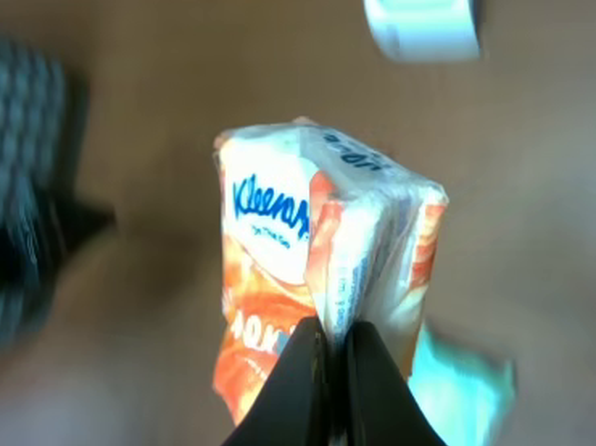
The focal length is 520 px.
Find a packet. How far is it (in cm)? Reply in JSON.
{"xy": [332, 213], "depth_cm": 8.6}
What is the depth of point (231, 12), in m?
0.59
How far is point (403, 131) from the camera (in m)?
0.47
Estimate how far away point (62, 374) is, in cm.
62.5
